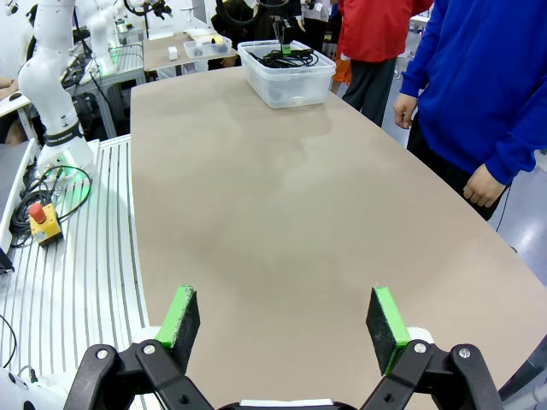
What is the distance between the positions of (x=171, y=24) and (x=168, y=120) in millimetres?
2422

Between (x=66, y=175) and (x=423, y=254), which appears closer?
(x=423, y=254)

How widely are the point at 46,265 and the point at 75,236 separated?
0.108 meters

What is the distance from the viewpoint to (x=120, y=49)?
2.199 metres

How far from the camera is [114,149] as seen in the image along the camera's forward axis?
3.071 feet

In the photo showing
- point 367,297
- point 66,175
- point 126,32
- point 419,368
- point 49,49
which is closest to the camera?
point 419,368

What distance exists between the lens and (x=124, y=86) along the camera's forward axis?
2.560 metres

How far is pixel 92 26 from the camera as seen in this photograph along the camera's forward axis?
4.631 ft

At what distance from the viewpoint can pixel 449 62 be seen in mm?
647

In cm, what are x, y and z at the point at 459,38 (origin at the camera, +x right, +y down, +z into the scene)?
(46.1, -43.5, 59.0)

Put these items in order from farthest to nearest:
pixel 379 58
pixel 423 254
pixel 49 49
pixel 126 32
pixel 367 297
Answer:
pixel 126 32 → pixel 379 58 → pixel 49 49 → pixel 423 254 → pixel 367 297

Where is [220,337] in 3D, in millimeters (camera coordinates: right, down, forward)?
(-68, 155, 353)

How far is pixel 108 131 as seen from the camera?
73.03 inches

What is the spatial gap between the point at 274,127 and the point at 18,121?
2178 millimetres

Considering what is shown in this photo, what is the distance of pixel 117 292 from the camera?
55.3 cm

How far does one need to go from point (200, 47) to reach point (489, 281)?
1982 millimetres

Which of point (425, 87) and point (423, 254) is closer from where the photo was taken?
point (423, 254)

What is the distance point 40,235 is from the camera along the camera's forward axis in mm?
596

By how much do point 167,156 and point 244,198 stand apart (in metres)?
0.223

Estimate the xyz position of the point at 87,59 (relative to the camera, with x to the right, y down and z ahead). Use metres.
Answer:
(-1.445, -1.170, 1.861)

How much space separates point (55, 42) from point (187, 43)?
152.8 cm

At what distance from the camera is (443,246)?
45.8cm

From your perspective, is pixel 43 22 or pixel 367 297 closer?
pixel 367 297
